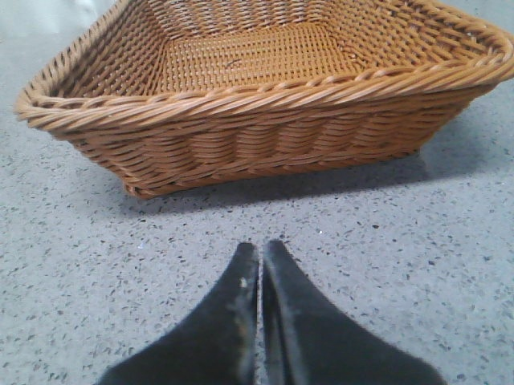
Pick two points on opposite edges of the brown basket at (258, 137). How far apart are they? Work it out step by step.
Real span: about 20.9 cm
Edge pixels: (18, 99), (474, 99)
Span in the image = 474 - 18 = 456 px
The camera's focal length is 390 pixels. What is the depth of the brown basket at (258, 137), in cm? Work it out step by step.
Distance = focal length * real span / span in the image = 390 * 20.9 / 456 = 17.9 cm
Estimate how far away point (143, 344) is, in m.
0.153
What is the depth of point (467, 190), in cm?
20.9
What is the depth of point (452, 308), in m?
0.154
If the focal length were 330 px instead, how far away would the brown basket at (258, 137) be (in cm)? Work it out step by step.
Distance = focal length * real span / span in the image = 330 * 20.9 / 456 = 15.1 cm
